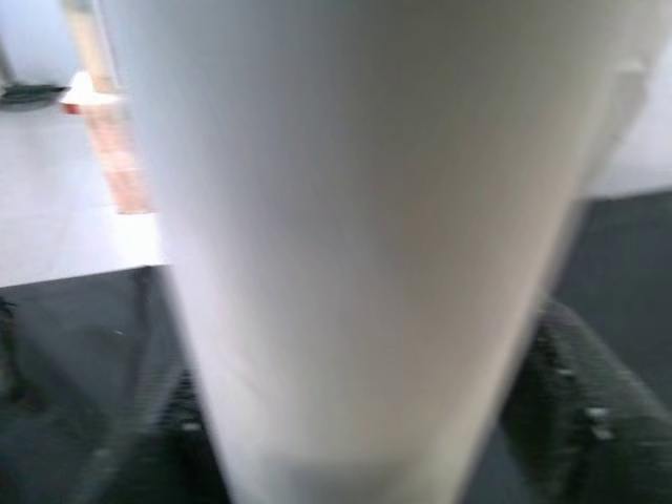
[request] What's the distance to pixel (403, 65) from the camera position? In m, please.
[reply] 0.038 meters
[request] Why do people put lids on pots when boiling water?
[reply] A lid traps heat, so the water boils faster.
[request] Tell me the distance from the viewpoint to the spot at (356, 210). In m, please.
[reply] 0.044 meters
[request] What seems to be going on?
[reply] Holding a pale, tapered object
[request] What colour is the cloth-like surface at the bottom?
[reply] Black or dark grey
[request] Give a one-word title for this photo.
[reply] Closeup
